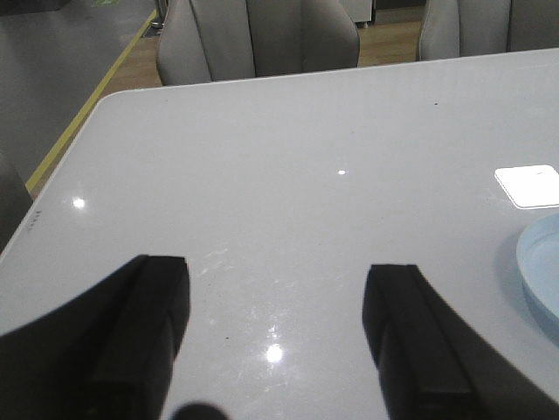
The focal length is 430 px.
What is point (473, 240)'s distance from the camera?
1.567ft

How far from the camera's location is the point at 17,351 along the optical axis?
2.81 inches

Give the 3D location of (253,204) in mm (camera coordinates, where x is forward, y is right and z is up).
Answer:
(564, -35, -18)

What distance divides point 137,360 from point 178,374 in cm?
34.7

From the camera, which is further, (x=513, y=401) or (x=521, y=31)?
(x=521, y=31)

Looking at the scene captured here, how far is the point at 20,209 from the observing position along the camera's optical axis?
744 millimetres

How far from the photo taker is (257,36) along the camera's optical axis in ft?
3.561

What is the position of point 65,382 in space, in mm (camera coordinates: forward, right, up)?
(67, -33, -30)

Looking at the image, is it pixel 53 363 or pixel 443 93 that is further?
pixel 443 93

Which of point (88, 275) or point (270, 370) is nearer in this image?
point (270, 370)

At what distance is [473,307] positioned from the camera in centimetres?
41.1

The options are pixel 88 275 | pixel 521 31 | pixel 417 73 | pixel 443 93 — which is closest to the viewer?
pixel 88 275

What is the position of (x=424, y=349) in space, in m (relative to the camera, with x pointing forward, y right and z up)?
(0.079, 0.027, -0.029)

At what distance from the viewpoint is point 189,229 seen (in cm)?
53.8

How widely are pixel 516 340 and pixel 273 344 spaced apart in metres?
0.216

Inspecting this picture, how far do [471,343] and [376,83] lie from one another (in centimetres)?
76.9

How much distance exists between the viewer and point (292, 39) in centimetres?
106.4

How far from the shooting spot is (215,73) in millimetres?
1078

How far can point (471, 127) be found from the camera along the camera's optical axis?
2.151ft

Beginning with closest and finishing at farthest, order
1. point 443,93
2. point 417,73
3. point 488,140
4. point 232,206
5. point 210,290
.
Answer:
point 210,290 → point 232,206 → point 488,140 → point 443,93 → point 417,73

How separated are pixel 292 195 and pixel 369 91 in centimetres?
31.6

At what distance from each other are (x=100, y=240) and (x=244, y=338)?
24.3 cm

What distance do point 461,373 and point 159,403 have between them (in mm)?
58
